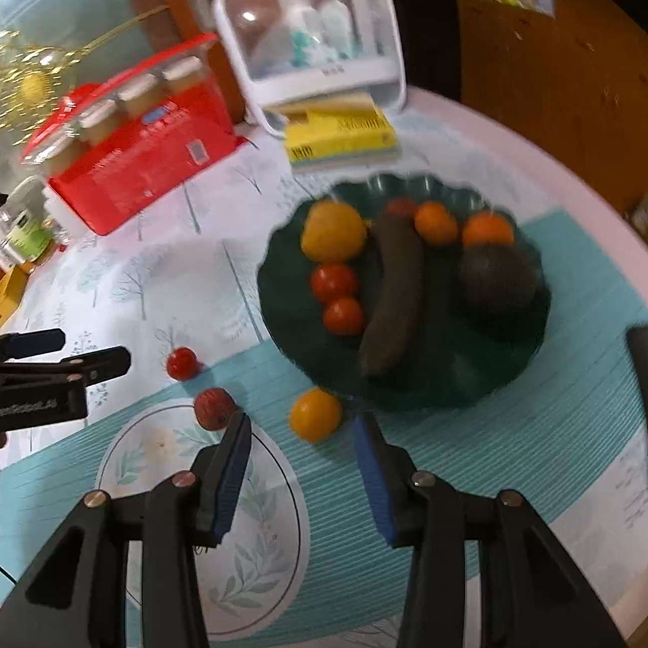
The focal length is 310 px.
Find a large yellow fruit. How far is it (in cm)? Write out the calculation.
Pixel: (335, 233)
Edge pixels: (304, 227), (366, 239)
Size in pixels = √((366 - 304)² + (239 - 227)²) = 63 px
Real size ≈ 4.9 cm
Depth = focal length · real size / size in pixels = 310 · 4.9 / 63 = 24.1 cm
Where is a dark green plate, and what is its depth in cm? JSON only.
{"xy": [464, 353], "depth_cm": 19.4}
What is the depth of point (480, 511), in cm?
6.5
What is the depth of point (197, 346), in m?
0.258
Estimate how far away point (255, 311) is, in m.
0.260
